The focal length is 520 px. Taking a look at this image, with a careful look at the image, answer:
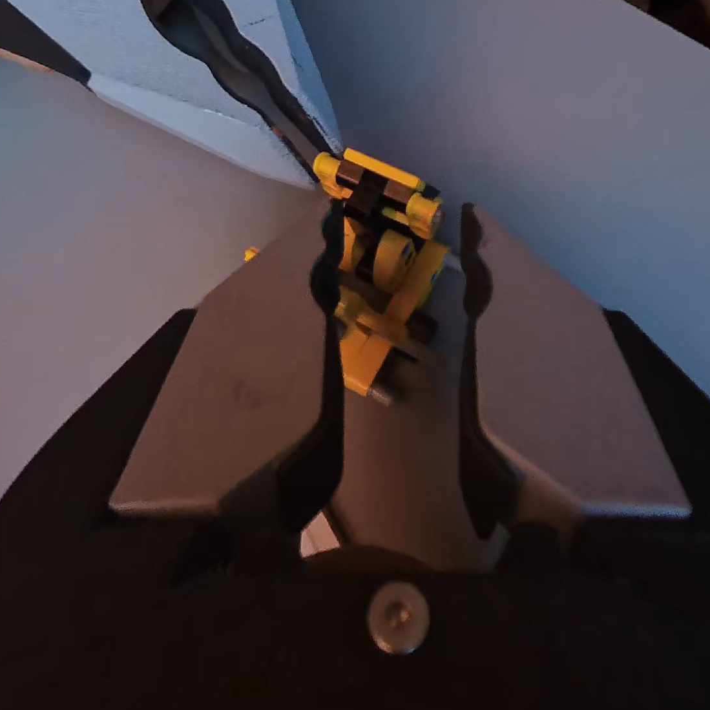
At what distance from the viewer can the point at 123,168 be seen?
212 millimetres

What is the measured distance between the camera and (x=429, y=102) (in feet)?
0.607

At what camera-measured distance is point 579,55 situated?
173 mm

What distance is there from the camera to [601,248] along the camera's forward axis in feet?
0.530

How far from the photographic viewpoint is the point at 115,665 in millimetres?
56

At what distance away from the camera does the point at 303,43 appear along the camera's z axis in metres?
0.142

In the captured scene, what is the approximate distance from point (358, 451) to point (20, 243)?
0.160 metres

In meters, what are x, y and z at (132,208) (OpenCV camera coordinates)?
(-0.087, -0.061, 0.208)

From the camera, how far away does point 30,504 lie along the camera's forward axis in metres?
0.072

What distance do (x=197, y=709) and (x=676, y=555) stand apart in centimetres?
5.0

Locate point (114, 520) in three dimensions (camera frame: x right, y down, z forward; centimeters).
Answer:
(-2.8, 1.8, 7.0)

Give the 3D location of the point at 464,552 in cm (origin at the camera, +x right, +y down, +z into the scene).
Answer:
(3.2, 5.3, 15.9)

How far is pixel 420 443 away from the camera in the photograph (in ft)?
0.546

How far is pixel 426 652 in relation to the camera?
0.054m
